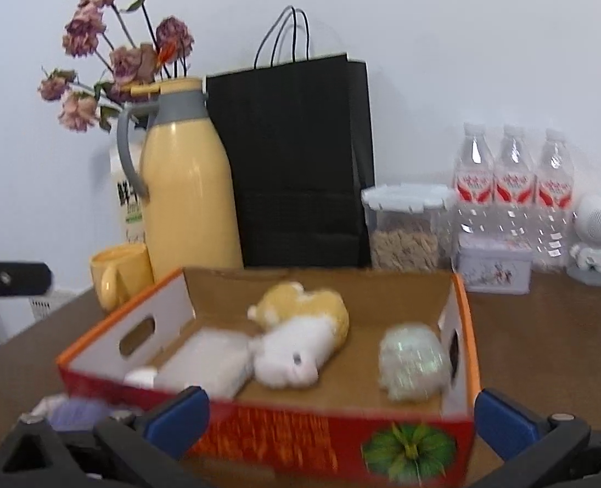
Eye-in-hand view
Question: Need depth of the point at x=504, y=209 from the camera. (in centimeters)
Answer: That's 54.7 cm.

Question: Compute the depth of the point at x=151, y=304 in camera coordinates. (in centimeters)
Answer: Estimated at 42.8 cm.

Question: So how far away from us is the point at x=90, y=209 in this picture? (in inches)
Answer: The depth is 38.0 in.

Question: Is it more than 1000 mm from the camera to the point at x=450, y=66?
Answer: No

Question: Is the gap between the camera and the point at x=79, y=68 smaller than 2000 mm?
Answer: Yes

